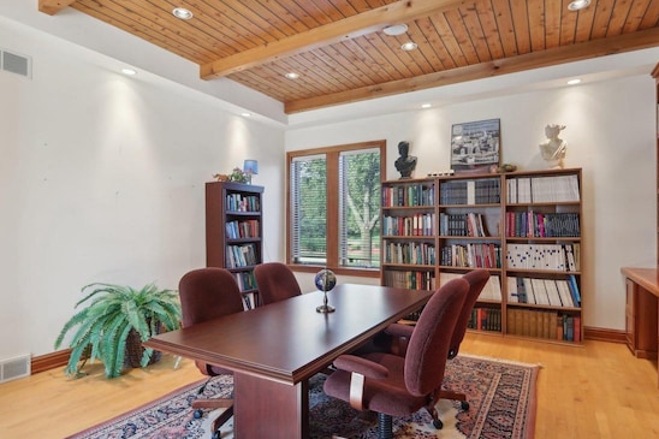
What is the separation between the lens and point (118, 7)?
3.14m

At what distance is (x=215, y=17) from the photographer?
3266mm

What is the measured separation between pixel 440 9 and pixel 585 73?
1.95 m

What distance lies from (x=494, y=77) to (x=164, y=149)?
378cm

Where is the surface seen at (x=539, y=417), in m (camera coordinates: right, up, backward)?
(1.34, -1.27, -2.36)

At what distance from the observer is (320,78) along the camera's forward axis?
4710 millimetres

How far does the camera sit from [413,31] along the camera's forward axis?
351 centimetres

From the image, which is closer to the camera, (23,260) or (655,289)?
(655,289)

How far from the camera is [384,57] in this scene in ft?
13.3

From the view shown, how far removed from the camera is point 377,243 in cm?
530

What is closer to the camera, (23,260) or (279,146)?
(23,260)

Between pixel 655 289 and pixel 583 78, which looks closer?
pixel 655 289

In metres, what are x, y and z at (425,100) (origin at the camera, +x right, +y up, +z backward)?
(1.17, 1.45, -4.58)

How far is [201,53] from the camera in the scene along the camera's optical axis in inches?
158

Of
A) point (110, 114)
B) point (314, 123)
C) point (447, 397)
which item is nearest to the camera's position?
point (447, 397)

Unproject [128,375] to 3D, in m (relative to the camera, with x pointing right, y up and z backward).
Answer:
(-1.65, -1.28, -3.10)

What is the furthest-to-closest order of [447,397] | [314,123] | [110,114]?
[314,123]
[110,114]
[447,397]

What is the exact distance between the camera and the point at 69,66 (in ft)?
11.1

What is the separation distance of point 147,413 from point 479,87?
441 centimetres

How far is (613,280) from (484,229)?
1.37m

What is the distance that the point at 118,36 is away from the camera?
3.49 metres

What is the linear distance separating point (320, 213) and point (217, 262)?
1.84m

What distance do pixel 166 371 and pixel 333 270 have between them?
284cm
